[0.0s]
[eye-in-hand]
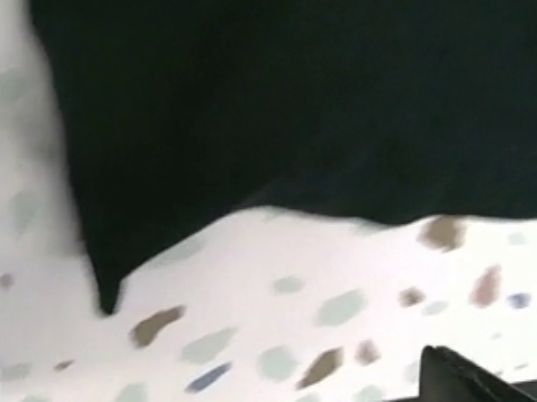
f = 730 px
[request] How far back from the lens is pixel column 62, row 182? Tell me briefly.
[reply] Close to 20.0 cm.
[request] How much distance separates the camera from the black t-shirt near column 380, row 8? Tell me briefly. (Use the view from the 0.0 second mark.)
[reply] Roughly 21.0 cm.
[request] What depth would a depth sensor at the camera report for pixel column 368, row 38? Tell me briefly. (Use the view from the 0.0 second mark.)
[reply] Roughly 21.3 cm from the viewpoint.
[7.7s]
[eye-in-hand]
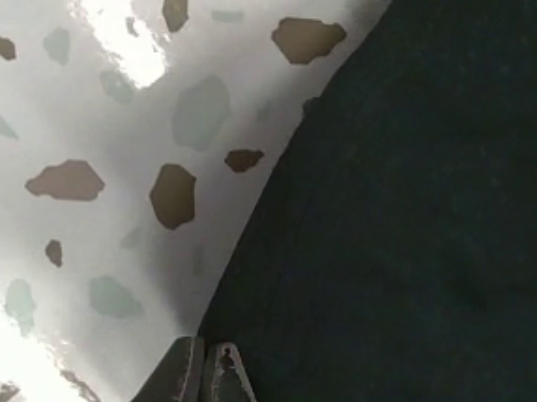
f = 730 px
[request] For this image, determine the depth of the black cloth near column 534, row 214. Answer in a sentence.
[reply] It's 29.7 cm away.
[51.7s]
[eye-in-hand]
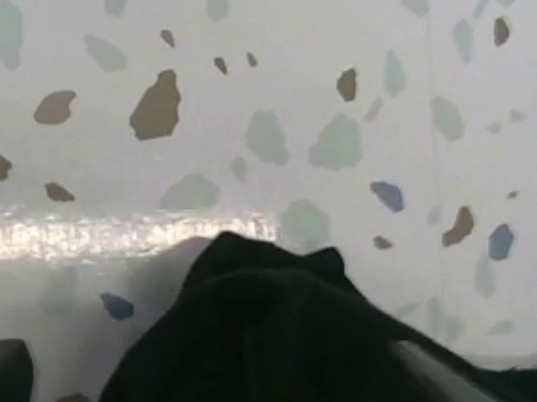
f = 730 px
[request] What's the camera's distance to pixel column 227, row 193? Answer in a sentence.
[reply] Its depth is about 23.8 cm.
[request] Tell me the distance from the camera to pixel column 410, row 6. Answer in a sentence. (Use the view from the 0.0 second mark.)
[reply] The camera is 21.4 cm from pixel column 410, row 6.
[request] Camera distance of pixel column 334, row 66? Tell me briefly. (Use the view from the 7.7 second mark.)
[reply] Estimated at 24.5 cm.
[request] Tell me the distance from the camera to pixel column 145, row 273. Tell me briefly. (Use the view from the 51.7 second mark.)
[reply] Roughly 22.2 cm.
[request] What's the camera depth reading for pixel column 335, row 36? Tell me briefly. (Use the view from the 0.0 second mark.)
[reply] Depth: 20.9 cm.
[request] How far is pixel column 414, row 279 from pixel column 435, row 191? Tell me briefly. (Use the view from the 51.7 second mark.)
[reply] Straight line: 3.5 cm.
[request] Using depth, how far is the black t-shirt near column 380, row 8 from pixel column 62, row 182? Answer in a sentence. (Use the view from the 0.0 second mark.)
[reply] It's about 10.2 cm.
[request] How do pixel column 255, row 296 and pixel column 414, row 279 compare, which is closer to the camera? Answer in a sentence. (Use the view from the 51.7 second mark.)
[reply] It looks like pixel column 255, row 296 is nearer.
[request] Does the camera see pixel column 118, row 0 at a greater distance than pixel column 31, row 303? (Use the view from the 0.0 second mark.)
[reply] no
